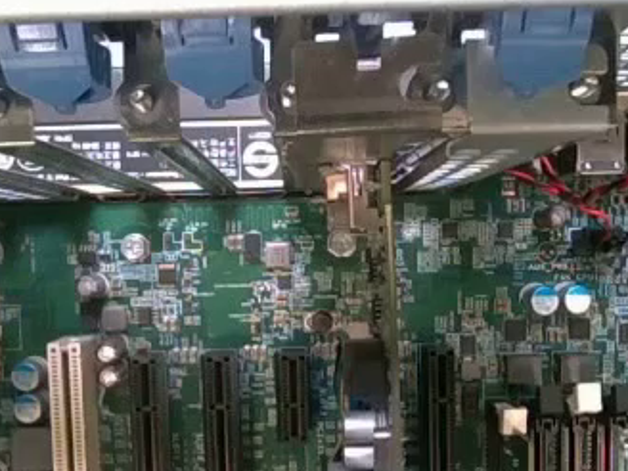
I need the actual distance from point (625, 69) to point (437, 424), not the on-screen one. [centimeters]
About 10.7 centimeters, straight-line.

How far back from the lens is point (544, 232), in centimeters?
21.6 centimeters or so.

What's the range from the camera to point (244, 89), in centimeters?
Estimated at 10.2 centimeters.

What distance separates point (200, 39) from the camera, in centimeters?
9.2 centimeters.

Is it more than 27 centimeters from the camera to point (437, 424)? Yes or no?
no

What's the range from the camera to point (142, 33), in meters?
Looks like 0.101 meters.

